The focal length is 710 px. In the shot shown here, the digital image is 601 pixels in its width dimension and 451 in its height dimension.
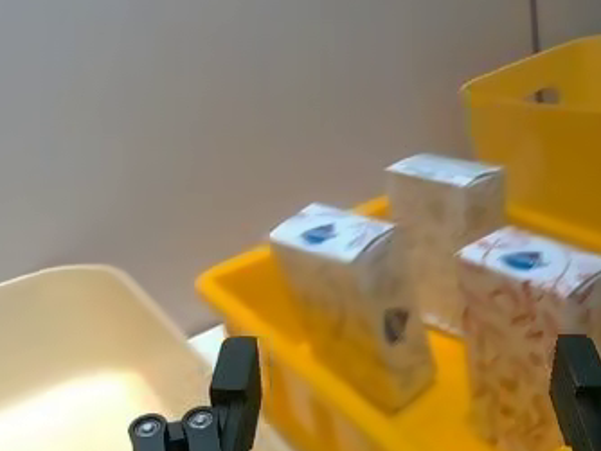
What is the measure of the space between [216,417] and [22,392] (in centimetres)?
30.8

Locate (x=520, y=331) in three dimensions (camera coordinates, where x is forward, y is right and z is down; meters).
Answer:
(0.280, 0.090, 0.043)

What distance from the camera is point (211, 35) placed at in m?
0.441

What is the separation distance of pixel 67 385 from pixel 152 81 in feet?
0.615

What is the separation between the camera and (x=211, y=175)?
467mm

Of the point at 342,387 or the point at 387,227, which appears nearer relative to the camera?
the point at 342,387

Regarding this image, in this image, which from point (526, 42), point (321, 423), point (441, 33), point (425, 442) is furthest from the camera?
point (526, 42)

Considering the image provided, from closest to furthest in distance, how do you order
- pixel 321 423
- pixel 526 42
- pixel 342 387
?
pixel 342 387, pixel 321 423, pixel 526 42

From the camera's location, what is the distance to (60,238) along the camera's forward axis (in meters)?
0.433

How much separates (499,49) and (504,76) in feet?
0.103

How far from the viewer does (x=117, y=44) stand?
0.417 m

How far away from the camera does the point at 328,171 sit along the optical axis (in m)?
0.508

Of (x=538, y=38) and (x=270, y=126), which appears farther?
(x=538, y=38)

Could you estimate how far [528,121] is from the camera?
1.454 feet

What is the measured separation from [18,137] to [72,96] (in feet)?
0.120

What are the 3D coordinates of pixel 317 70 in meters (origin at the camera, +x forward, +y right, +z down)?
(0.483, 0.012, -0.105)

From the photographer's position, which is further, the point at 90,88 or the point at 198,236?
the point at 198,236

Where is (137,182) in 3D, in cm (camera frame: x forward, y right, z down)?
(44.5, -9.8, -2.6)

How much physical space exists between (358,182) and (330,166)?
0.029 m

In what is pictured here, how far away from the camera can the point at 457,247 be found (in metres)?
0.386

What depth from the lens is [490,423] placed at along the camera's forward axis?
31.9 cm

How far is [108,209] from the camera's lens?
17.38 inches

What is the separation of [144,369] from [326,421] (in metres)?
0.149
